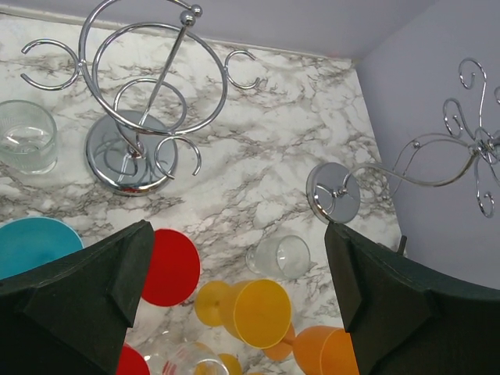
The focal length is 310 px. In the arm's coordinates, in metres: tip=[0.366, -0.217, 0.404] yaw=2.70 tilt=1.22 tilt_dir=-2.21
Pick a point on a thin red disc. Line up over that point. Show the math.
Thin red disc: pixel (173, 277)
Where the gripper would land: (128, 268)
Error right in the picture ≈ 0.029 m
Error up in the picture ≈ -0.017 m
Picture right, in the arm's axes = (cos(yaw), sin(yaw)) = (cos(2.70), sin(2.70)) = (-0.904, 0.427)
Picture up, in the arm's axes = (-sin(yaw), cos(yaw)) = (-0.427, -0.904)
Move = error right × picture right + error up × picture up = 0.029 × (-0.904, 0.427) + (-0.017) × (-0.427, -0.904) = (-0.019, 0.028) m
New position = tip + move = (0.366, -0.217) + (-0.019, 0.028) = (0.347, -0.189) m
Length of the move = √((-0.019)² + 0.028²) = 0.034 m
Already lined up (within 0.02 m)? 0.034 ≥ 0.02, so no
